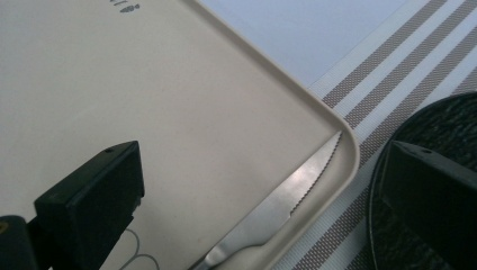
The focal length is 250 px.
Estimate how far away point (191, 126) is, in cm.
19.2
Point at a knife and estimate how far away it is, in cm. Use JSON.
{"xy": [260, 224], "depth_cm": 16.3}
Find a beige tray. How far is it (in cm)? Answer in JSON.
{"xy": [146, 75], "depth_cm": 21.1}
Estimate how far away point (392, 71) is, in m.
0.206
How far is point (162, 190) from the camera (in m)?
0.175
